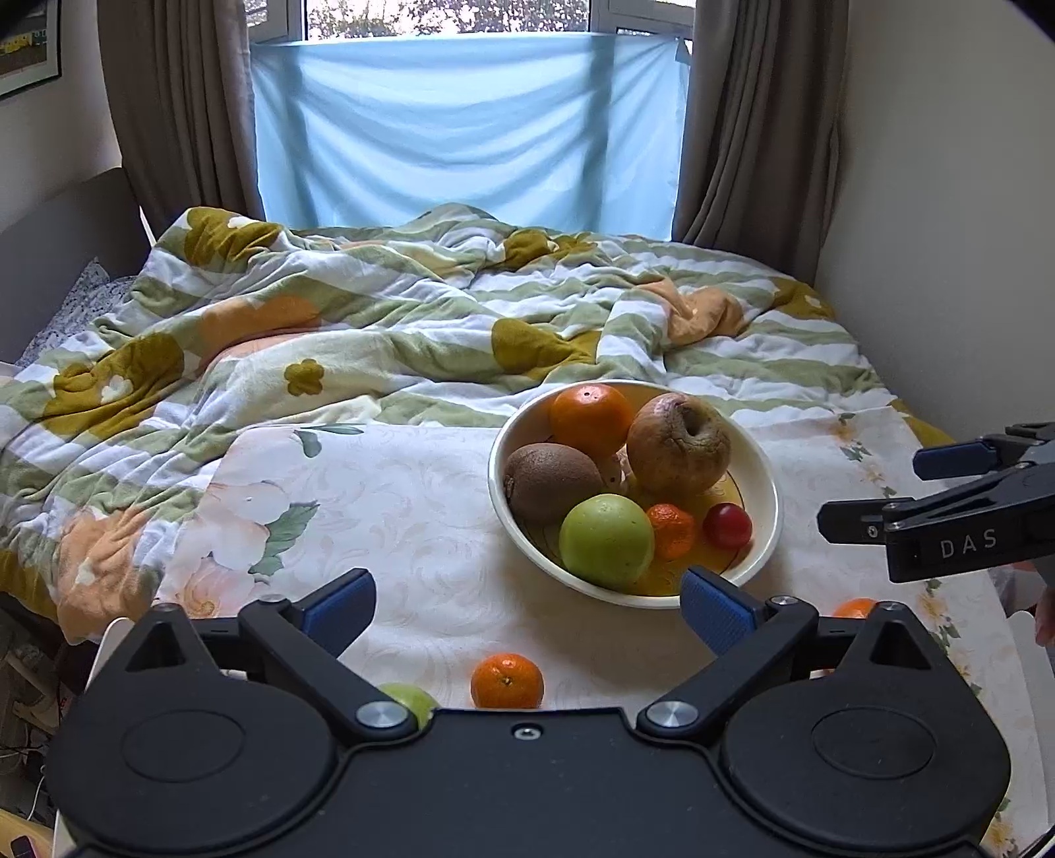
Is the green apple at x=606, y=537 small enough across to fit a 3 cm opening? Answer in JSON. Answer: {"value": false}
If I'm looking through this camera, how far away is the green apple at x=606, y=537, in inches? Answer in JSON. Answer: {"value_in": 10.0}
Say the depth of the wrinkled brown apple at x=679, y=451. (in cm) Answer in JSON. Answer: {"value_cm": 29.1}
